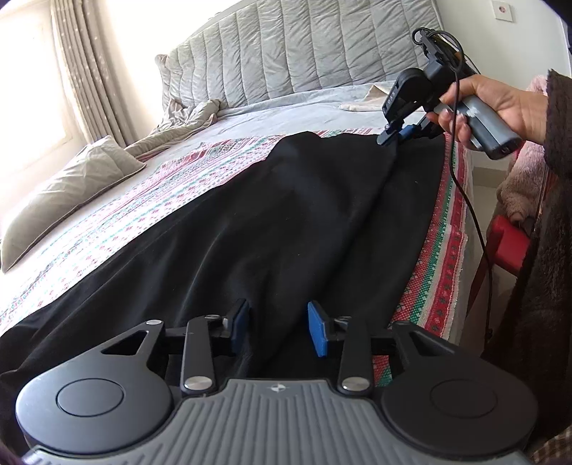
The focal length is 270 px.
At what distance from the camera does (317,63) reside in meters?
0.832

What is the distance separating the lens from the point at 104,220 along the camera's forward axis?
1.427ft

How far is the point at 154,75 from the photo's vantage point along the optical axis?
57.52 inches

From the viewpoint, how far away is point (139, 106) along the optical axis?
5.821ft

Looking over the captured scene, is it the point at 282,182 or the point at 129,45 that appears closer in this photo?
the point at 282,182

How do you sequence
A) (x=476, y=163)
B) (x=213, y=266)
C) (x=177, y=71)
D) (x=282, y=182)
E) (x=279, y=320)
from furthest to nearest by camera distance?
(x=177, y=71) → (x=476, y=163) → (x=282, y=182) → (x=213, y=266) → (x=279, y=320)

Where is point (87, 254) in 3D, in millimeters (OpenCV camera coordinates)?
(-281, 15, 320)

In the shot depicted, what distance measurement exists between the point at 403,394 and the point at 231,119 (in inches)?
47.14

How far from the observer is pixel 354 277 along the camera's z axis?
16.5 centimetres

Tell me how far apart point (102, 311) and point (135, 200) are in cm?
36.7

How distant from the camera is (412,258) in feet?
0.512

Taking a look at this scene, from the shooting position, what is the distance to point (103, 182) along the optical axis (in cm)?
68.6

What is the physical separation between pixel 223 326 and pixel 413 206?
179 millimetres

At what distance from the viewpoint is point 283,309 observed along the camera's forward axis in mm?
153

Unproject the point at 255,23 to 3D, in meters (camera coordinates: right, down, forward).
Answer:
(-0.095, -0.974, 0.871)

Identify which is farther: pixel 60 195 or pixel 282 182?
pixel 60 195

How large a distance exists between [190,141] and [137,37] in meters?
1.424

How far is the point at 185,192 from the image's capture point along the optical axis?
404 millimetres

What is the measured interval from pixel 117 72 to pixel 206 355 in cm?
257.4

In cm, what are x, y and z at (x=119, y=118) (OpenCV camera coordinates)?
(-138.2, -110.2, 184.3)

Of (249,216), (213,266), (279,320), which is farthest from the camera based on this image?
(249,216)

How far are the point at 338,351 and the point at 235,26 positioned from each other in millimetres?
1367

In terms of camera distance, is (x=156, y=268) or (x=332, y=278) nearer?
(x=332, y=278)
